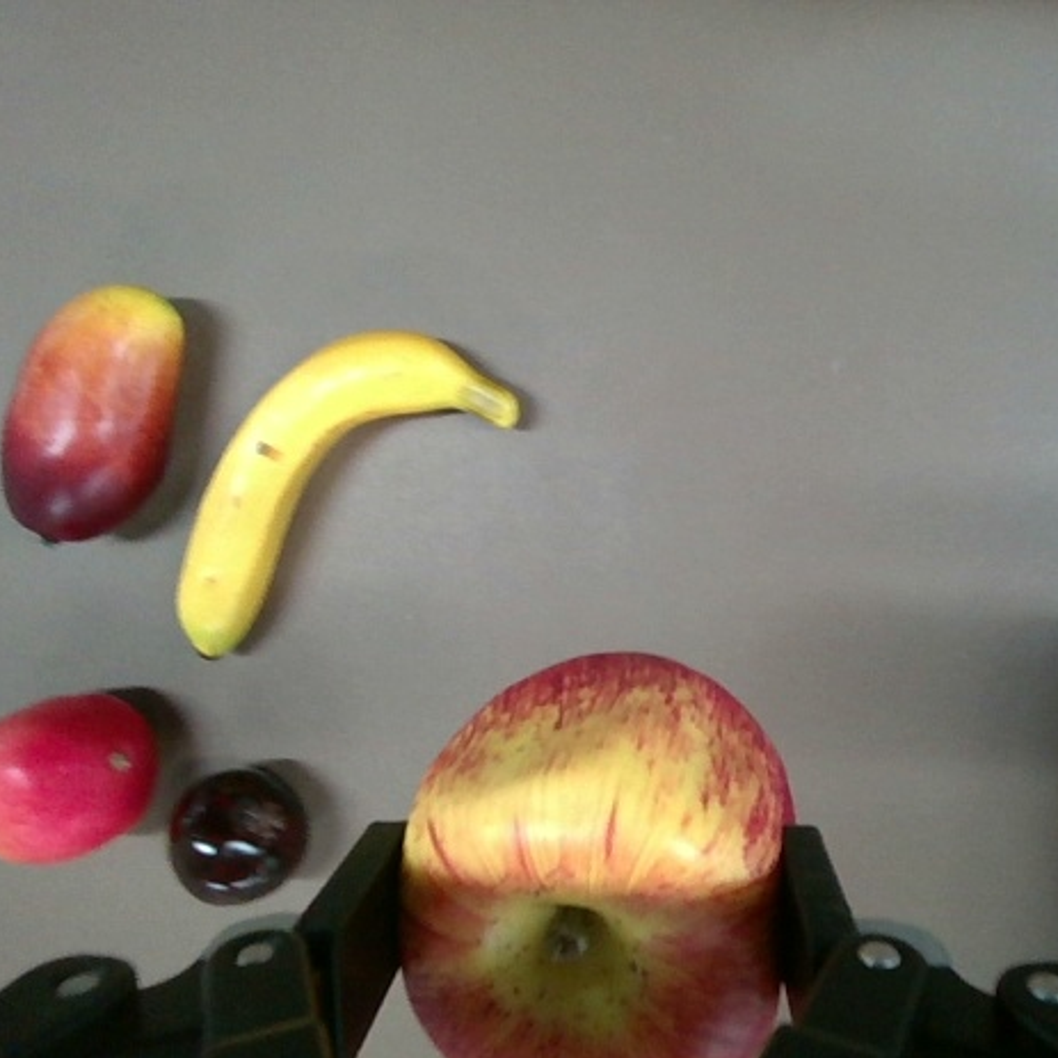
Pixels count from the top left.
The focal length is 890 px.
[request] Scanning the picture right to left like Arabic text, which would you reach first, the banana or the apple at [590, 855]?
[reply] the apple
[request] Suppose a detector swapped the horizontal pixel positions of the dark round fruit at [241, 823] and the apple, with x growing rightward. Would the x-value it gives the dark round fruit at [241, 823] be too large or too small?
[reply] too large
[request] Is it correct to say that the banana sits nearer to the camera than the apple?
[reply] no
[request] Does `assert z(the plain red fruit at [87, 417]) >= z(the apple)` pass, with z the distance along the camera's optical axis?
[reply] yes
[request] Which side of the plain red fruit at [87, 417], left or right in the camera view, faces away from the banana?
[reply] left
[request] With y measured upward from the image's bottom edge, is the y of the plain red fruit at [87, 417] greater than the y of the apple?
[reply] yes
